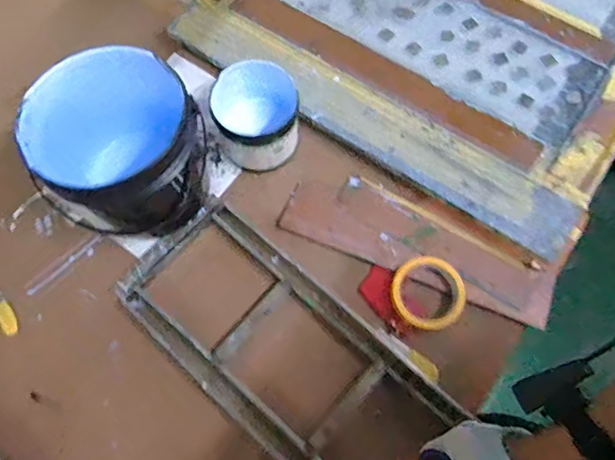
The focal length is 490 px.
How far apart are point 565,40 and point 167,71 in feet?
2.096

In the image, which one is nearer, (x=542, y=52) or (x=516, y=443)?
(x=516, y=443)

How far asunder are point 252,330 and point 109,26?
0.767 meters

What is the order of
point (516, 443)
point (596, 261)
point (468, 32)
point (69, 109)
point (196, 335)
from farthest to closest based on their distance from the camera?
point (596, 261) → point (468, 32) → point (196, 335) → point (69, 109) → point (516, 443)

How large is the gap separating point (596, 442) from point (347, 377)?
0.288 m

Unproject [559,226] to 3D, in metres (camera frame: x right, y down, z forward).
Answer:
(0.350, -0.005, 0.676)

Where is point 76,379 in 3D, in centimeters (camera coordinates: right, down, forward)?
(-31.0, 20.2, 65.4)

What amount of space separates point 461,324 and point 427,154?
0.250 metres

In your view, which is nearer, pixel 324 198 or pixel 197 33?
pixel 324 198

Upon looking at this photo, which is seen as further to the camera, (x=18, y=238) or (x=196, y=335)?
(x=18, y=238)

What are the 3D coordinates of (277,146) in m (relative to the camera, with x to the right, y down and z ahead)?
(-0.043, -0.119, 0.694)

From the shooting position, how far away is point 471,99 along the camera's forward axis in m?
0.756

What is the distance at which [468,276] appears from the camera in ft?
2.275

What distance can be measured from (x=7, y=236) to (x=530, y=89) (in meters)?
0.832

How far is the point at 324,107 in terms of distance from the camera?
75.1cm

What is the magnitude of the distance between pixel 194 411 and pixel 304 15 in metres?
0.639

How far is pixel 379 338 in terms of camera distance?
64.6 centimetres

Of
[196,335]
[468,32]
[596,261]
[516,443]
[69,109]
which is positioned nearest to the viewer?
[516,443]

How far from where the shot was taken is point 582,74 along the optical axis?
78.1cm

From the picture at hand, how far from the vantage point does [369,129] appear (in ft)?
2.431

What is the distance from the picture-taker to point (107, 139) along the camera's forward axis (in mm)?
577

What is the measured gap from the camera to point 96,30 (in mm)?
1045

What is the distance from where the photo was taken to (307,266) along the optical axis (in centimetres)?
68.5
